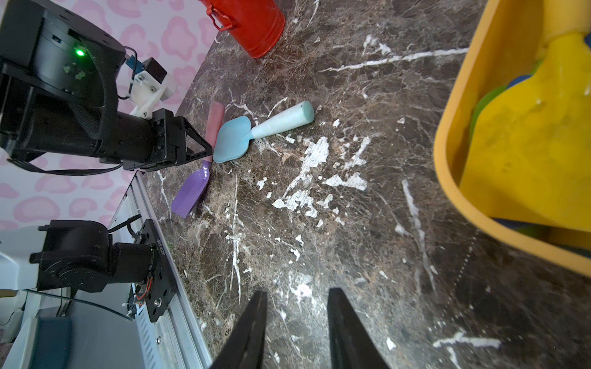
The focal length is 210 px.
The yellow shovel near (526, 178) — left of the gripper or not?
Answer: No.
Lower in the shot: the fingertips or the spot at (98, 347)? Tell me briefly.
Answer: In the shot, the spot at (98, 347) appears lower than the fingertips.
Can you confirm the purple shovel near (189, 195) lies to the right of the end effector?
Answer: No.
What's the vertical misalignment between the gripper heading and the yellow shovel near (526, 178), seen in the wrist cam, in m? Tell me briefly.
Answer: 0.037 meters up in the tool frame.
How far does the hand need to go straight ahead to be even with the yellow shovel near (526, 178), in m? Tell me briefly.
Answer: Roughly 0.049 meters ahead of the tips.
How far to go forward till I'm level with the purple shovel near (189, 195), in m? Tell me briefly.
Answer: The purple shovel near (189, 195): 0.250 meters.
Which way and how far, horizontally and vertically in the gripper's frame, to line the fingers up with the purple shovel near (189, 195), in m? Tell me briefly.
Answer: Go 0.182 meters left and 0.088 meters down.
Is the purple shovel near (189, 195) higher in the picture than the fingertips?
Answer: Yes.
